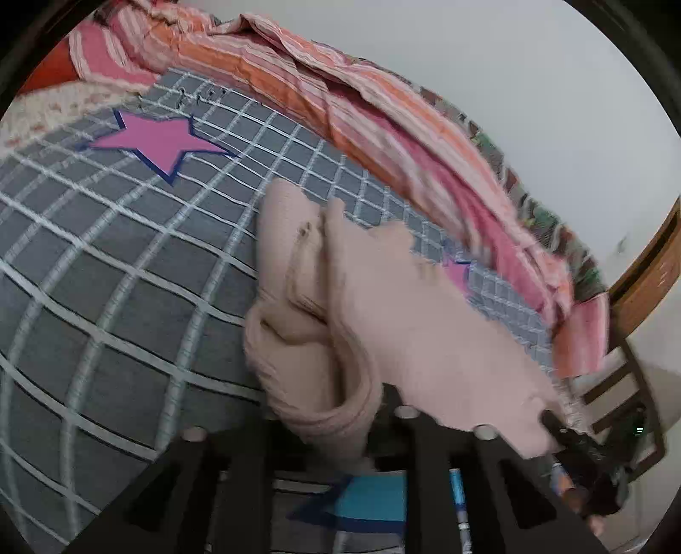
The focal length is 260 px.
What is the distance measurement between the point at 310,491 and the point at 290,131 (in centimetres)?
39.3

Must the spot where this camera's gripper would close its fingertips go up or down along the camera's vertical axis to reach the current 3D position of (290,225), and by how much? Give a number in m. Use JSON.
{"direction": "up", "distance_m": 0.080}

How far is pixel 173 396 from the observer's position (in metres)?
0.086

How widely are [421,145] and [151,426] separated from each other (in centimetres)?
48.1

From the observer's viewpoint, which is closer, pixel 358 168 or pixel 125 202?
pixel 125 202

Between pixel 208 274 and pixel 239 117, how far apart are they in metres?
0.284

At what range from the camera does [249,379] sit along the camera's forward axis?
0.111 meters

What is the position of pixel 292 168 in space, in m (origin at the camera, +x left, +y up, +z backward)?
(0.058, 0.167, -0.311)

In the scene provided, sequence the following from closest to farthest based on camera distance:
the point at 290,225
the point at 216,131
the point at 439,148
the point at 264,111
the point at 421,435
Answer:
1. the point at 421,435
2. the point at 290,225
3. the point at 216,131
4. the point at 264,111
5. the point at 439,148

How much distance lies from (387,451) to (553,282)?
690mm

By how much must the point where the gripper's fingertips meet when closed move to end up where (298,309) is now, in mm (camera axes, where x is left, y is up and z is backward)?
(20, 28, -4)

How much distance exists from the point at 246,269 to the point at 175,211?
0.220 ft

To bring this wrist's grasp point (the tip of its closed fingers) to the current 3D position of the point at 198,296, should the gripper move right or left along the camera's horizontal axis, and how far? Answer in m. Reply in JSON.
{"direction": "left", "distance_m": 0.070}

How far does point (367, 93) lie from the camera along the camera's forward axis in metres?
0.324

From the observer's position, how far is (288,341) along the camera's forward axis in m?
0.126

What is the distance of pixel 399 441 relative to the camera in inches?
3.13

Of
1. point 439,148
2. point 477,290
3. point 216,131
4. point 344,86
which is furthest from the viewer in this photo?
point 477,290

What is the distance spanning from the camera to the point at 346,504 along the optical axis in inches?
3.70

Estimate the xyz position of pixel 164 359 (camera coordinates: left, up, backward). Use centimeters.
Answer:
(7.3, -2.7, -9.1)

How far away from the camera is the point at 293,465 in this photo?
0.244 ft

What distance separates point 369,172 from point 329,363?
347 mm

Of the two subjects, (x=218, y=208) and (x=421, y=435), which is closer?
(x=421, y=435)

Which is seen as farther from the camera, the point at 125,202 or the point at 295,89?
the point at 295,89

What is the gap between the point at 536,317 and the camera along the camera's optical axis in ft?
1.587

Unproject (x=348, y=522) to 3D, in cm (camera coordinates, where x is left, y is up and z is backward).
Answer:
(-0.5, -10.3, -8.7)

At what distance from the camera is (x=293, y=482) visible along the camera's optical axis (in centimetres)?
9.4

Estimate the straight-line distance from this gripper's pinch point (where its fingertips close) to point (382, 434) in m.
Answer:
0.052
